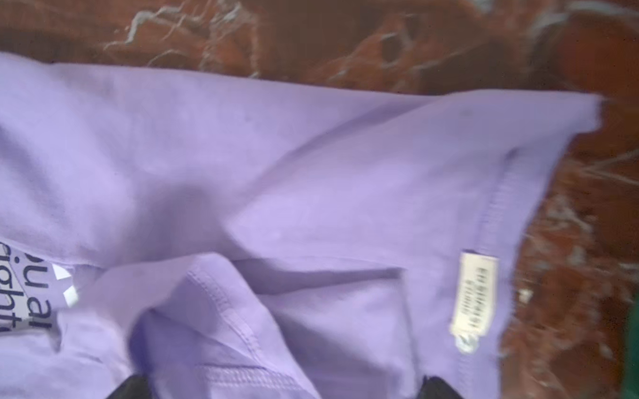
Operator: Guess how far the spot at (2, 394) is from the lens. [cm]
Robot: 16.4 centimeters.
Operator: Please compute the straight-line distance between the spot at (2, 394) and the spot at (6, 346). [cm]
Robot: 3.1 centimeters.
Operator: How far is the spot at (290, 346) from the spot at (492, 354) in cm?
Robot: 10.7 centimeters.
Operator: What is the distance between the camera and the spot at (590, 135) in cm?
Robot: 16.6 centimeters.
